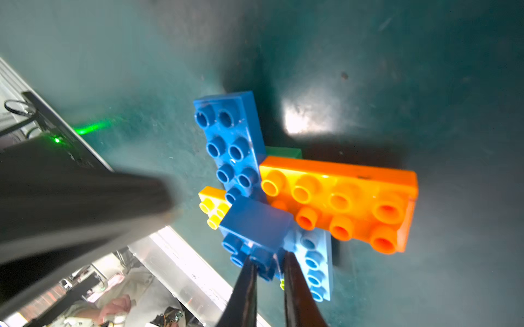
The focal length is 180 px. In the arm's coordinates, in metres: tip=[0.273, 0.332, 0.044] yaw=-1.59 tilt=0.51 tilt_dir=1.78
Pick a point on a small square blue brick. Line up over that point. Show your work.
Small square blue brick: at (256, 223)
Where the gripper would land: (293, 209)
Error right in the picture: about -0.005 m
Error up in the picture: about 0.025 m (measured parallel to the ground, though from here the point appears below the landing spot)
Picture right, in the arm's axes = (cos(yaw), sin(yaw)) = (cos(-1.59), sin(-1.59)) = (-0.019, -1.000)
Picture up, in the arm's axes = (-sin(yaw), cos(yaw)) = (1.000, -0.019)
Move = error right * picture right + error up * picture up = -0.005 * (-0.019, -1.000) + 0.025 * (1.000, -0.019) = (0.025, 0.005) m
Goal = tip + move = (0.273, 0.332) + (0.025, 0.005) = (0.298, 0.337) m
Distance to move = sqrt(0.025^2 + 0.005^2) = 0.025 m
Lined up before the move (within 0.02 m)? 0.025 >= 0.02, so no
